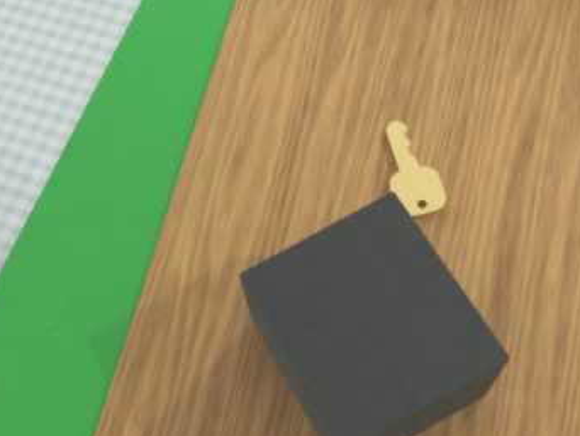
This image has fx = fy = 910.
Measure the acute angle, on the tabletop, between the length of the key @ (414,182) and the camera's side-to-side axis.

76°

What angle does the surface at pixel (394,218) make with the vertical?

90°

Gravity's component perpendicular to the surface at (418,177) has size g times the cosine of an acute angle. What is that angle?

1°

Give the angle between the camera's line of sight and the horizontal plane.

66°

